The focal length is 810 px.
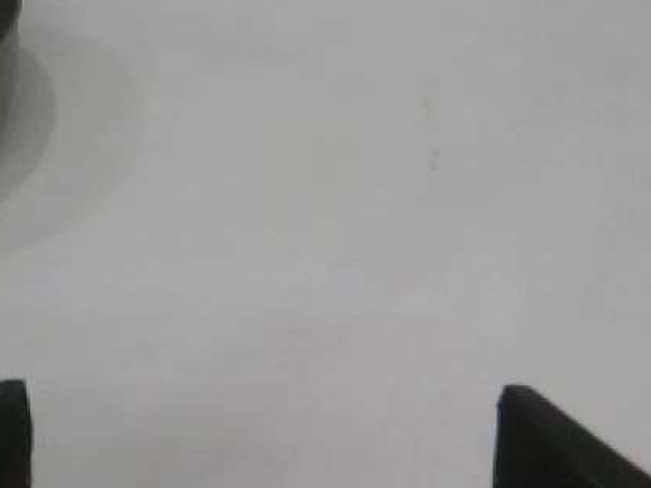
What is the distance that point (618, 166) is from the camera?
493 mm

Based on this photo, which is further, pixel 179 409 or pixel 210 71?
pixel 210 71

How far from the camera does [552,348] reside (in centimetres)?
40.8

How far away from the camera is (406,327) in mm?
410

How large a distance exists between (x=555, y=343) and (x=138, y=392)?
0.20 metres

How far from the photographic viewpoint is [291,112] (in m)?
0.51

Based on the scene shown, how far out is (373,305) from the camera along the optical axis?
1.367ft

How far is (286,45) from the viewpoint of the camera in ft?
1.81

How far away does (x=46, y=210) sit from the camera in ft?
1.46

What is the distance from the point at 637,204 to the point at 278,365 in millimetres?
229

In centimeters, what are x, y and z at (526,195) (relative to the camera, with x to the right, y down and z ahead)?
(11.4, -2.8, 47.3)

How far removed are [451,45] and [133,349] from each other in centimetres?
31.0

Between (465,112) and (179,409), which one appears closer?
(179,409)

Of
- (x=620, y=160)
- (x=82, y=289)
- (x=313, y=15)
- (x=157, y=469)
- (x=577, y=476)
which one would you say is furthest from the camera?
(x=313, y=15)

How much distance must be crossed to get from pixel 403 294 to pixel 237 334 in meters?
0.09

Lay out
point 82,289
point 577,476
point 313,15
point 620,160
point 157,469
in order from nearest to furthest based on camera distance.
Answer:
point 577,476
point 157,469
point 82,289
point 620,160
point 313,15

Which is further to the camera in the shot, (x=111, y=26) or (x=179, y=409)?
(x=111, y=26)

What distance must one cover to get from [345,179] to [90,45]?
0.684ft

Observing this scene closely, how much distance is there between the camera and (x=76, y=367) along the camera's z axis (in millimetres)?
382

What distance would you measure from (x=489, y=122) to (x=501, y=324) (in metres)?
0.15

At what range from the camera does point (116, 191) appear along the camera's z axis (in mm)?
456

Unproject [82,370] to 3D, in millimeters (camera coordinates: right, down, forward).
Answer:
(-116, 60, 381)

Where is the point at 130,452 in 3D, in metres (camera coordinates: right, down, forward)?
(-0.087, 0.093, 0.357)
